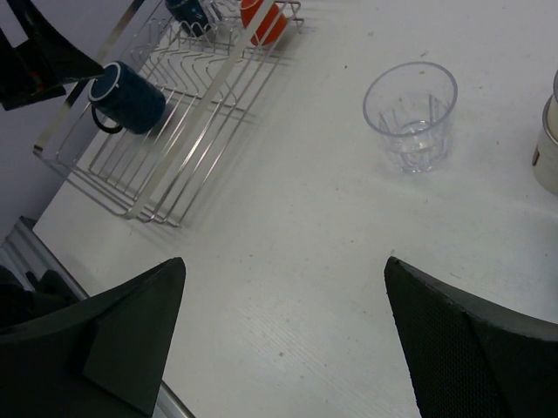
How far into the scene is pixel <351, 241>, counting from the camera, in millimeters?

roughly 378 mm

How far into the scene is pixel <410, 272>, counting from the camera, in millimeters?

roughly 119 mm

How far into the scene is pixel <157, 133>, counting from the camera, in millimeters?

roughly 600 mm

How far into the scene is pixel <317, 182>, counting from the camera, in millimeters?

roughly 424 mm

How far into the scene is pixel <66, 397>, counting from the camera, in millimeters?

roughly 69 mm

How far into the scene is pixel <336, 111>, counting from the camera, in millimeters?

roughly 452 mm

